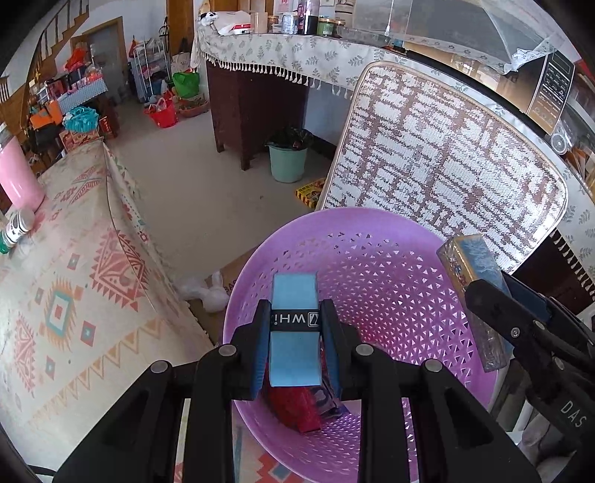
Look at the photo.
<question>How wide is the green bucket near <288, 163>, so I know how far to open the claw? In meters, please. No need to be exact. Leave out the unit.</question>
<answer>0.2</answer>
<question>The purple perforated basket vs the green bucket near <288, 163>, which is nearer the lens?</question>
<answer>purple perforated basket</answer>
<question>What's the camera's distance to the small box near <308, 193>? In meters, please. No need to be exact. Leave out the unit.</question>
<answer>1.3</answer>
